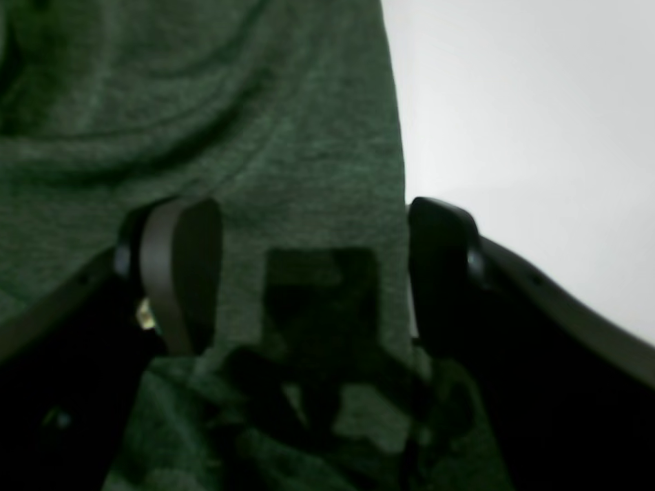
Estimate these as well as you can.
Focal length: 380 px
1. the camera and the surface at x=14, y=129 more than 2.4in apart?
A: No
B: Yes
B
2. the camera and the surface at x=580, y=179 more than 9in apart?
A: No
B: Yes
A
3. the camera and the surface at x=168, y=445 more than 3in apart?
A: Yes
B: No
A
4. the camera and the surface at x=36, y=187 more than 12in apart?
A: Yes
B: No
B
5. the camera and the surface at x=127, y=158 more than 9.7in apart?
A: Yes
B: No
B
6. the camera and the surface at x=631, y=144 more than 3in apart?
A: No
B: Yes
B
